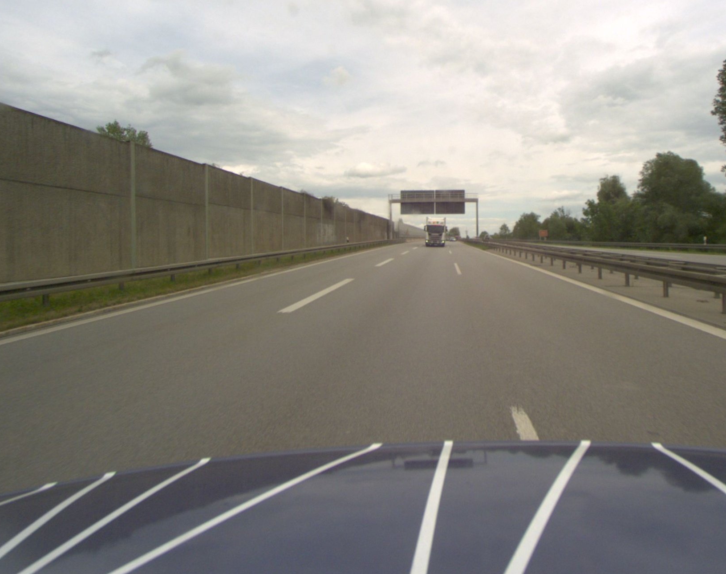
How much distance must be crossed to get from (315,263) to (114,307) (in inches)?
538

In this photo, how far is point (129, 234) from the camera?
14454mm

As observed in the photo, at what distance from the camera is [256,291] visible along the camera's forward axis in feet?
44.3

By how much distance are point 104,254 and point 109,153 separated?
2.97m

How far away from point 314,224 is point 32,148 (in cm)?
2072

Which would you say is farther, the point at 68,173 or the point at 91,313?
the point at 68,173

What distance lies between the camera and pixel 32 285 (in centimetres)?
1166

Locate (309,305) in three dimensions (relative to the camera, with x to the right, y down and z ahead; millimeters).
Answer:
(-1155, 403, 10397)

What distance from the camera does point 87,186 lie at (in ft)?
42.3

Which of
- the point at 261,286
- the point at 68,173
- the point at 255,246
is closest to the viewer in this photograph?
the point at 68,173

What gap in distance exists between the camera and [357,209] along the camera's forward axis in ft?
151

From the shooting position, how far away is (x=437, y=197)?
6849 cm

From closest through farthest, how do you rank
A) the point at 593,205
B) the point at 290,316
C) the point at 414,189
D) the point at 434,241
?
the point at 290,316
the point at 434,241
the point at 593,205
the point at 414,189

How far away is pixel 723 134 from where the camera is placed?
52836mm

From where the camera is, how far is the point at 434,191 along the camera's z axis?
2723 inches

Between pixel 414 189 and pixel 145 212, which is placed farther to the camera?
pixel 414 189

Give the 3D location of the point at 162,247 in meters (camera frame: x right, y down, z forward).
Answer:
(-6.69, -1.49, 15.92)

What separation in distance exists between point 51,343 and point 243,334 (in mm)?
3033

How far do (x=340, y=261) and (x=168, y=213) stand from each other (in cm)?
1098

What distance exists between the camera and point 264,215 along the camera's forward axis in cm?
2351

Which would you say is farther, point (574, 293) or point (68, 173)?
point (68, 173)

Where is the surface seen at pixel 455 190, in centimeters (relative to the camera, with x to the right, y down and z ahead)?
(1659, -1693, 6841)

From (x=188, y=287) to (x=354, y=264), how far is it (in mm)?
9985
